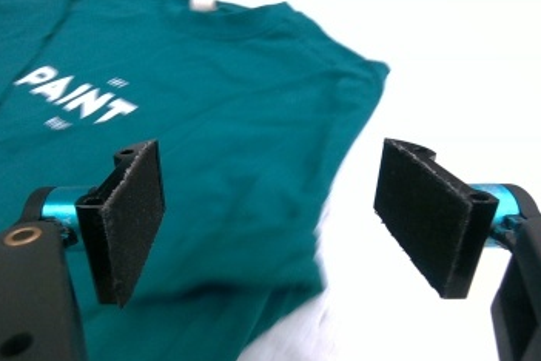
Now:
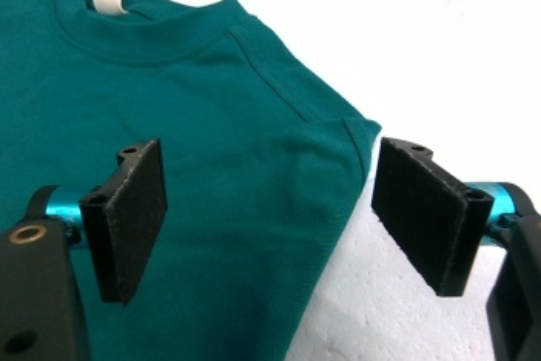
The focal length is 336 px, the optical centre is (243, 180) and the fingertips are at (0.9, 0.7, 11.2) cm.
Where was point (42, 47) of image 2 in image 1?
[157, 32]
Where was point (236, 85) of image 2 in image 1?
[293, 49]
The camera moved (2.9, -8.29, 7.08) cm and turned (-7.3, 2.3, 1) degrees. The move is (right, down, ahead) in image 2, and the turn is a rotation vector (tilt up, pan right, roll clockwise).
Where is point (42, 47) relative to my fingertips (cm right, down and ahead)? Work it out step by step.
Match in image 1: (157, 32)
Lens distortion: small
With the camera's turn undone = (157, 32) rotated by (7.3, -2.3, -1) degrees = (133, -23)
Disparity in x = 133 - 42 = 91 px
Pixels from centre = 133 - 243 = -110 px
Depth = (focal length * move right - pixels from centre * move ahead) / disparity = (336 * 2.9 - (-110) * 7.08) / 91 = (974.4 - (-778.8)) / 91 = 1753.2 / 91 = 19.3 cm
Right of the camera: about -11.7 cm
Down from the camera: about -7.7 cm
From the fingertips = (right, down, depth) - fingertips = (-11.7, -7.7, 19.3) - (0.9, 0.7, 11.2) = (-12.6, -8.4, 8.1) cm
Would the fingertips close on that exact spot? no
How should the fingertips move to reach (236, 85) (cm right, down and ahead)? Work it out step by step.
Match in image 1: (293, 49)
Lens distortion: small
With the camera's turn undone = (293, 49) rotated by (7.3, -2.3, -1) degrees = (279, -3)
Disparity in y = -3 - 85 = -88 px
Pixels from centre = -3 - 180 = -183 px
Depth = (focal length * move down - pixels from centre * move ahead) / disparity = (336 * (-8.29) - (-183) * 7.08) / (-88) = (-2785.44 - (-1295.64)) / (-88) = -1489.8 / (-88) = 16.9 cm
Right of the camera = (x - centre x) * depth / focal length = (236 - 243) * 16.9 / 336 = -0.4 cm
Down from the camera = (y - centre y) * depth / focal length = (85 - 180) * 16.9 / 336 = -4.8 cm
From the fingertips = (right, down, depth) - fingertips = (-0.4, -4.8, 16.9) - (0.9, 0.7, 11.2) = (-1.3, -5.5, 5.7) cm
Would the fingertips close on that exact spot? no
